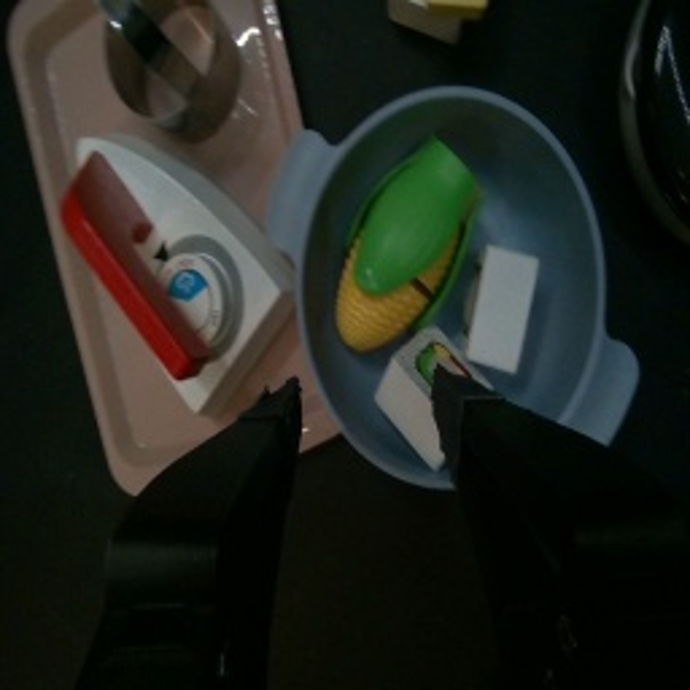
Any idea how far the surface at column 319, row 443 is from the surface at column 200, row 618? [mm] 171 millimetres
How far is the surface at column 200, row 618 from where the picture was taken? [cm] 6.9 centimetres
